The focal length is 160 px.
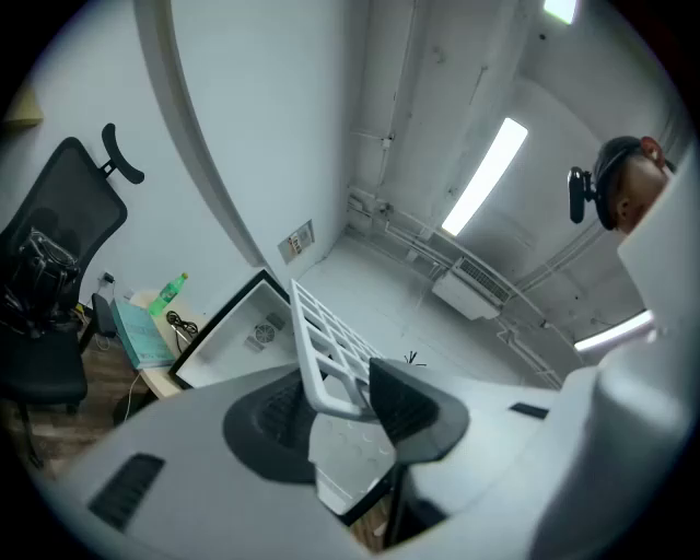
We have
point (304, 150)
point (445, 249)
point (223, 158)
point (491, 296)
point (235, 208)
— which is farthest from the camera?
point (445, 249)

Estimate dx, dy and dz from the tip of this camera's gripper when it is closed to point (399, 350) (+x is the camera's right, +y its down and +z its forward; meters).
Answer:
(0.629, 0.847, 1.798)

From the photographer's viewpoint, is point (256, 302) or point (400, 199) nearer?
point (256, 302)

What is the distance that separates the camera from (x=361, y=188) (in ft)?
6.329

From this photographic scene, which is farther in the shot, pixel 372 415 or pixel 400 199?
pixel 400 199

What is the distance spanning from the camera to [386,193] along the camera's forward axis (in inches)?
73.33

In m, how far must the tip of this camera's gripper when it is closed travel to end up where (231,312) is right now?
0.457

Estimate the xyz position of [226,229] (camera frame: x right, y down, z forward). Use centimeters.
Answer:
(-98.5, -40.0, 113.3)

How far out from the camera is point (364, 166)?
5.634 feet

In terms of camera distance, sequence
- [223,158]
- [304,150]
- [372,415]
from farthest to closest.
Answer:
[304,150], [223,158], [372,415]

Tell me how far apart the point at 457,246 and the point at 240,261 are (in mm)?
2242

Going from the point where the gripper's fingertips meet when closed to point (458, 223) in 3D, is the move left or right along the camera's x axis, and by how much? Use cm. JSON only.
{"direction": "right", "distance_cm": 98.8}

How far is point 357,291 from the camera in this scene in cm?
222.7

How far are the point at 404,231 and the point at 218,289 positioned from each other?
87.86 inches

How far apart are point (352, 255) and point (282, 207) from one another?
4.390 ft

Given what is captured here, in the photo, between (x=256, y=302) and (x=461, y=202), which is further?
(x=461, y=202)

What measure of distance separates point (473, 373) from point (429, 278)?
1533 millimetres

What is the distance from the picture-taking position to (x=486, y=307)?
1.712 meters

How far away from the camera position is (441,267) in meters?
2.037

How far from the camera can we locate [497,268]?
171.7 centimetres

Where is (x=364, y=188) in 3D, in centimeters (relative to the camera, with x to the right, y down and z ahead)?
(20.4, -113.3, 192.6)

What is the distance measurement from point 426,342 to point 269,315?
79.04 inches

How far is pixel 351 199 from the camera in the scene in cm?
212.3

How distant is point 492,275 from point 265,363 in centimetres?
240.9

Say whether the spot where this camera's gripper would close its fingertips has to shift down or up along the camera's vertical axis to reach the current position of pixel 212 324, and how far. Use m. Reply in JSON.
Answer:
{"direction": "down", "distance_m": 0.076}

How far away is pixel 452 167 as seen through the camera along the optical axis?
4.191ft

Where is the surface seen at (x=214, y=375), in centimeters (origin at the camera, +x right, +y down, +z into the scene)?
(-52.3, 38.3, 48.5)
